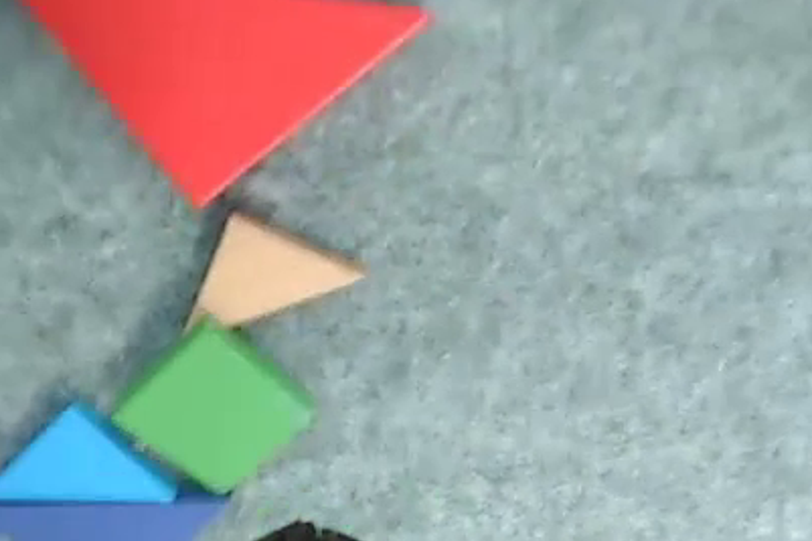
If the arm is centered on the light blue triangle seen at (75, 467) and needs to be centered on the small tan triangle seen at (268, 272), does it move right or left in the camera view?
right
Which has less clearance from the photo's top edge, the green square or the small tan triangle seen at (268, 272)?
the small tan triangle
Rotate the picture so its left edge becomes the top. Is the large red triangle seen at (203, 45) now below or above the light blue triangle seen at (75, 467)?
below
